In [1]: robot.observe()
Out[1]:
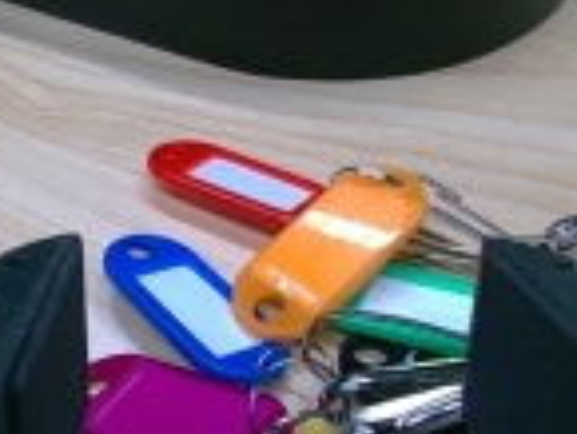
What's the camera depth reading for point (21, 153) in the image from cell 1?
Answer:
213 millimetres
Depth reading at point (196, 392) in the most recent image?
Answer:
148 millimetres
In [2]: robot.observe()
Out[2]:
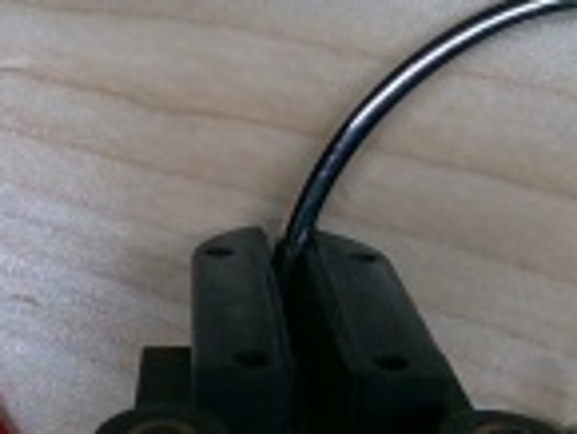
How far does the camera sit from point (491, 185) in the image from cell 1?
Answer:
205 millimetres
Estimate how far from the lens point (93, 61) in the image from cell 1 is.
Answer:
243 millimetres
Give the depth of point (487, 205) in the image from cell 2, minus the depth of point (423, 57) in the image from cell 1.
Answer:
-125 millimetres
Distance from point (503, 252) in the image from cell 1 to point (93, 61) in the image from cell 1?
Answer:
172 millimetres
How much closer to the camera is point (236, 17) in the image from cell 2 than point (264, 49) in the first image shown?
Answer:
130 millimetres
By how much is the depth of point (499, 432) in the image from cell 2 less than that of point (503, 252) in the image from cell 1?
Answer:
27 millimetres
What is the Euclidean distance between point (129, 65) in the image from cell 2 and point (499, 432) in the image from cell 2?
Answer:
58 millimetres
